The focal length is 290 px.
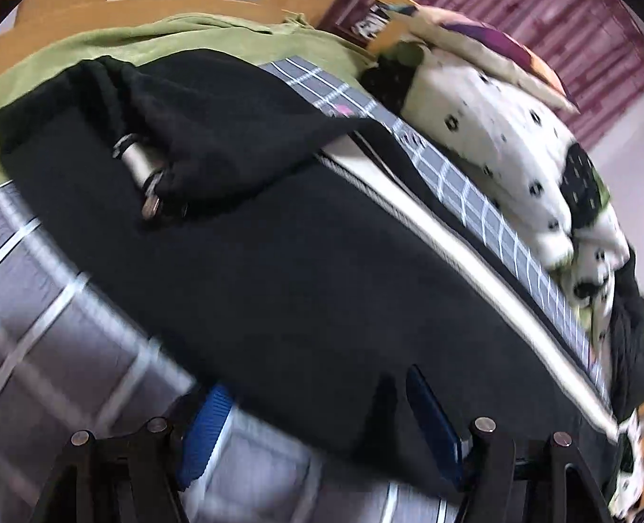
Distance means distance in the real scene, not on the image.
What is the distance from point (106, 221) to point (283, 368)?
98 mm

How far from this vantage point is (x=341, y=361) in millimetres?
118

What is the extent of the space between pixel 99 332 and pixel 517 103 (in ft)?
1.828

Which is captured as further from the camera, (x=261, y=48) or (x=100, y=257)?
(x=261, y=48)

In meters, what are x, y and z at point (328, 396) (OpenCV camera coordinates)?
(0.003, 0.053, 0.107)

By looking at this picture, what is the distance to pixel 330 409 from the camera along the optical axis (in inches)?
4.12

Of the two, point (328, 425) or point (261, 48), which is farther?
point (261, 48)

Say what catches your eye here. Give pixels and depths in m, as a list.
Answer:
- black pants [307, 265]: 0.137 m

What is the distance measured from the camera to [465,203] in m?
0.345

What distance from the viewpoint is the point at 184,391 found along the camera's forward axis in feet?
0.270

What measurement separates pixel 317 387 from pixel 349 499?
0.050 metres

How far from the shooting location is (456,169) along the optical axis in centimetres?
38.0

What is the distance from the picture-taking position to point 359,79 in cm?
51.2

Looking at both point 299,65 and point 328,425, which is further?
point 299,65

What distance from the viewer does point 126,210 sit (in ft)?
0.348

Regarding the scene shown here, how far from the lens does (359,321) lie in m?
0.133

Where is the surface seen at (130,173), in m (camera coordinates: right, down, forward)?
(-0.093, -0.046, 0.116)

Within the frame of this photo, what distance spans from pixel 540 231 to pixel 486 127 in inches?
8.34
